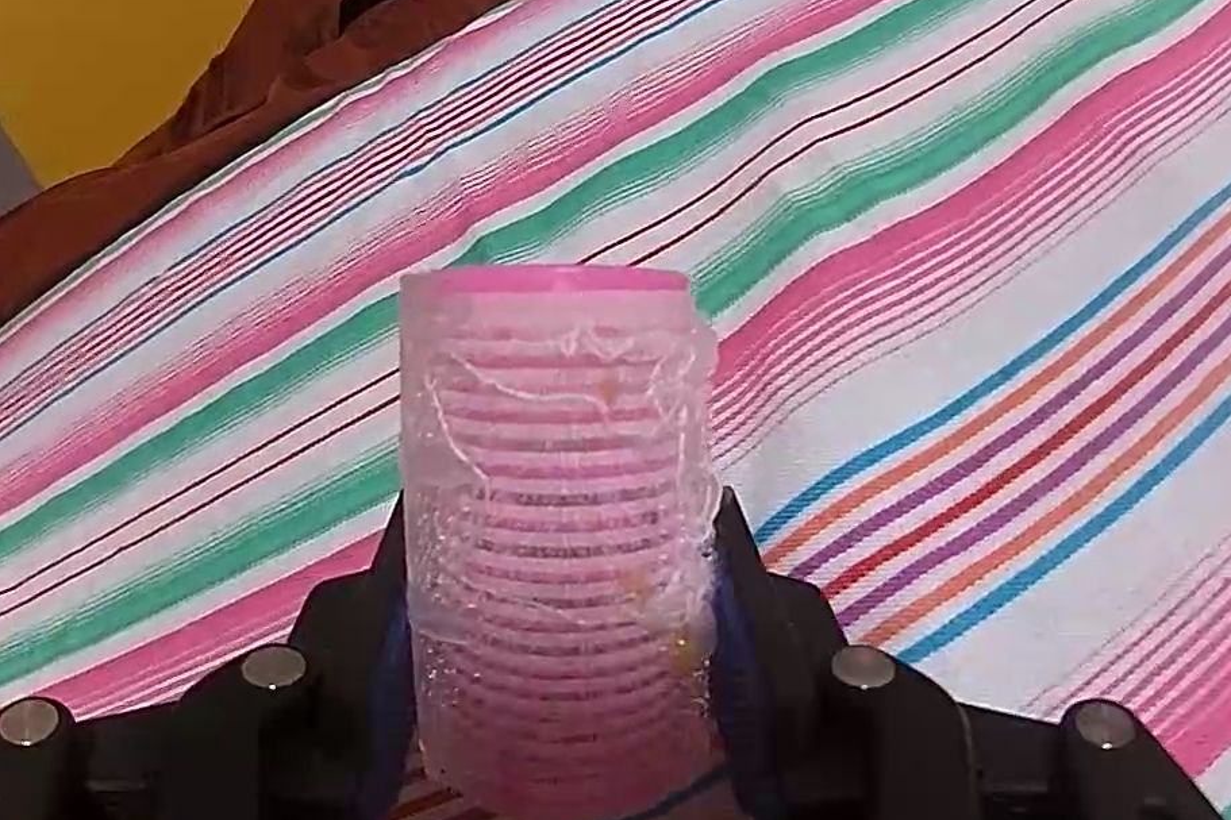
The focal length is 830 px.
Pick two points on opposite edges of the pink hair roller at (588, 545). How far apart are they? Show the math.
Real span ~ 3.7 cm
Endpoints: (405, 550), (713, 542)
Apparent span = sqrt((713 - 405)**2 + (550 - 542)**2) = 308 px
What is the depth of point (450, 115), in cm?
24.8
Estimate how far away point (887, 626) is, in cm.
10.3
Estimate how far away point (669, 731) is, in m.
0.091
